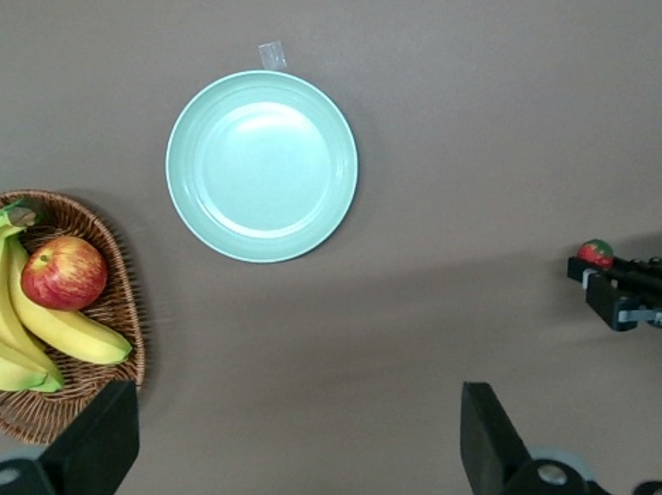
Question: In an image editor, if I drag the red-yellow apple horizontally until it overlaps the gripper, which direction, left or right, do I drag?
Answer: Right

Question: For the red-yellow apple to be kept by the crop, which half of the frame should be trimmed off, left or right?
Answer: Right

